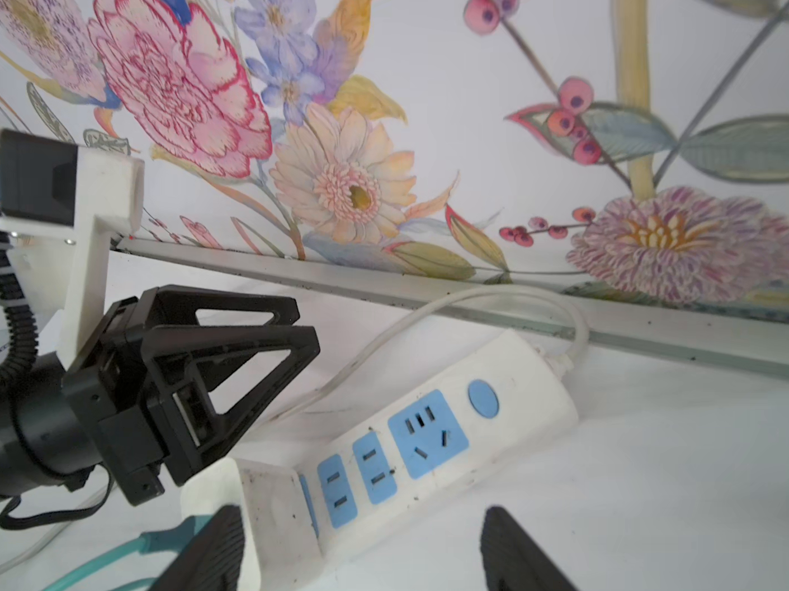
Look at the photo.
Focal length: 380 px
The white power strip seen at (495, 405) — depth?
19.0 centimetres or so.
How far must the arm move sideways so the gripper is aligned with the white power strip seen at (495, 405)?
Close to 6.6 centimetres right.
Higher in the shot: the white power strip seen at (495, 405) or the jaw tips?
In the shot, the white power strip seen at (495, 405) appears higher than the jaw tips.
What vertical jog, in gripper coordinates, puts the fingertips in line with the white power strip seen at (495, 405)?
The gripper should go 3.3 centimetres down.
